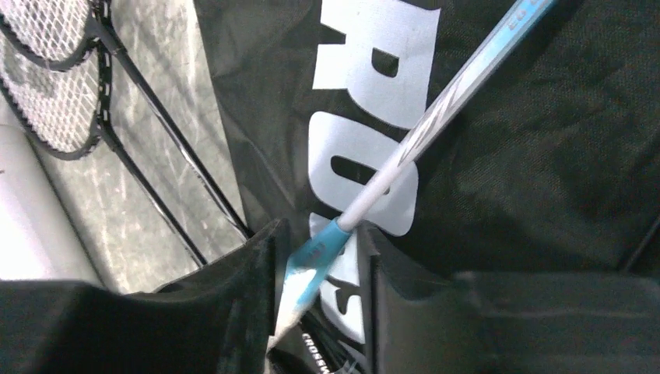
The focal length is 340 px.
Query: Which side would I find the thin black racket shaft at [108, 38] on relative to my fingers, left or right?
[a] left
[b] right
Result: a
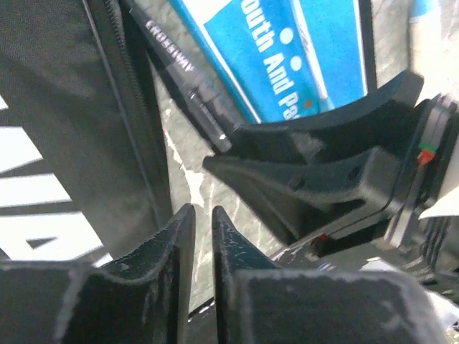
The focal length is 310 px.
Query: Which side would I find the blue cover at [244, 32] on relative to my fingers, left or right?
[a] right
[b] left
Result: a
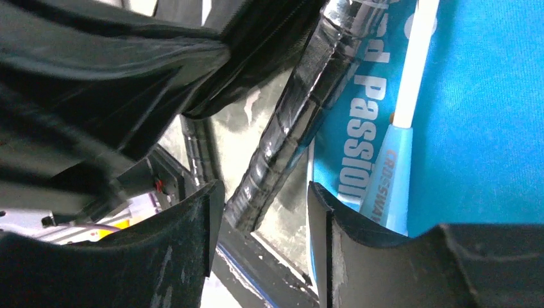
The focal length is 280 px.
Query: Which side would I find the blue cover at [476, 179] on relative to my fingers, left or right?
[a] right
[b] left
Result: a
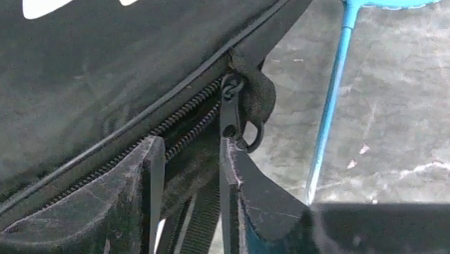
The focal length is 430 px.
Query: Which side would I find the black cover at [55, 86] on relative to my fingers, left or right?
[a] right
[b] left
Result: b
